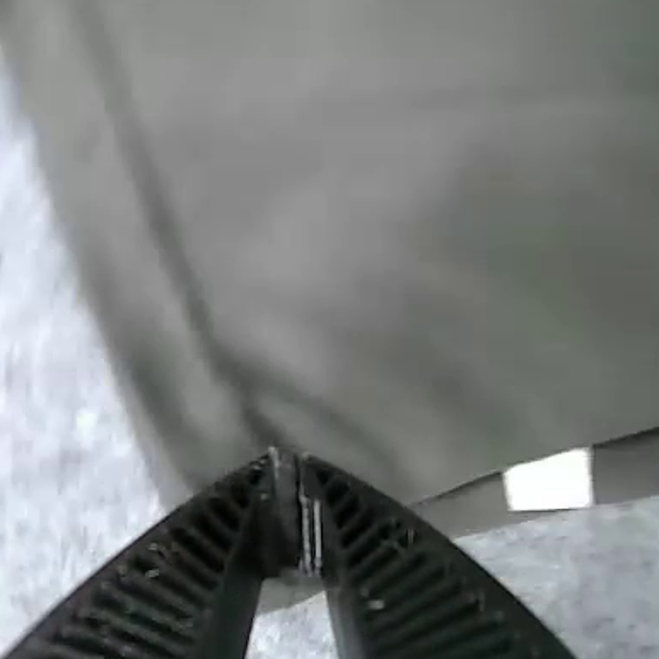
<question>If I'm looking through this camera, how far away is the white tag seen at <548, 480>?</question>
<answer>It's roughly 148 millimetres from the lens.</answer>
